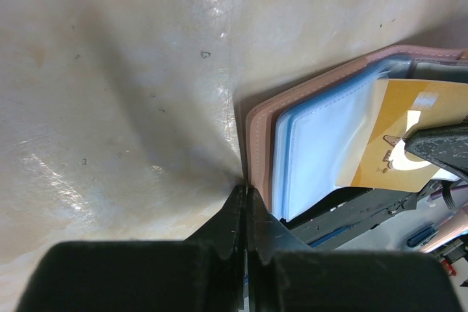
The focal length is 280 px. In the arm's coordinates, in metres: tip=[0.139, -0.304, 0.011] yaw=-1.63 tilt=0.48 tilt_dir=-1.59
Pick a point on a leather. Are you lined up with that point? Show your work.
Leather: pixel (261, 117)
Where the gripper would land: (243, 191)
Error right in the picture: about 0.006 m
Error up in the picture: about 0.053 m
Picture right, in the arm's axes = (cos(yaw), sin(yaw)) = (cos(-1.63), sin(-1.63)) = (-0.059, -0.998)
Picture up, in the arm's axes = (-sin(yaw), cos(yaw)) = (0.998, -0.059)
Move = error right * picture right + error up * picture up = 0.006 * (-0.059, -0.998) + 0.053 * (0.998, -0.059) = (0.053, -0.009) m
New position = tip + move = (0.139, -0.304) + (0.053, -0.009) = (0.192, -0.313) m
Length of the move = sqrt(0.053^2 + (-0.009)^2) = 0.054 m
Lined up (within 0.02 m)? 0.054 >= 0.02, so no
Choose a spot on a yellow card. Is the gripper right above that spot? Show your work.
Yellow card: pixel (424, 104)
Where the gripper would land: (243, 191)
Error right in the picture: about 0.084 m
Error up in the picture: about 0.043 m
Picture right, in the arm's axes = (cos(yaw), sin(yaw)) = (cos(-1.63), sin(-1.63)) = (-0.059, -0.998)
Picture up, in the arm's axes = (-sin(yaw), cos(yaw)) = (0.998, -0.059)
Move = error right * picture right + error up * picture up = 0.084 * (-0.059, -0.998) + 0.043 * (0.998, -0.059) = (0.038, -0.086) m
New position = tip + move = (0.139, -0.304) + (0.038, -0.086) = (0.177, -0.390) m
Length of the move = sqrt(0.038^2 + (-0.086)^2) = 0.094 m
Lined up (within 0.02 m)? 0.094 >= 0.02, so no
